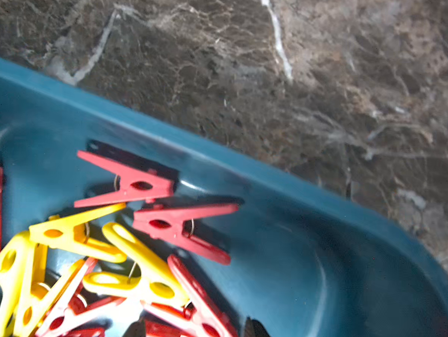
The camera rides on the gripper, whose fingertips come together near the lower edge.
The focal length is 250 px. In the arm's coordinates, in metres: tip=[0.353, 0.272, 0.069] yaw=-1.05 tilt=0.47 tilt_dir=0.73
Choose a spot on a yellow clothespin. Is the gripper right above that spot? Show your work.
Yellow clothespin: pixel (158, 288)
Spot straight below the gripper: (200, 288)
Error right in the image ~ -0.022 m
Error up in the image ~ 0.000 m
Image right, in the arm's axes = (cos(yaw), sin(yaw)) = (cos(-1.05), sin(-1.05)) = (0.498, -0.867)
Image up, in the arm's axes = (-sin(yaw), cos(yaw)) = (0.867, 0.498)
Move = error right * image right + error up * image up = -0.022 * (0.498, -0.867) + 0.000 * (0.867, 0.498) = (-0.011, 0.019) m
Target = tip + move = (0.353, 0.272) + (-0.011, 0.019) = (0.342, 0.291) m
Distance to move = sqrt((-0.011)**2 + 0.019**2) = 0.022 m
Lined up (within 0.02 m)? 0.022 >= 0.02, so no
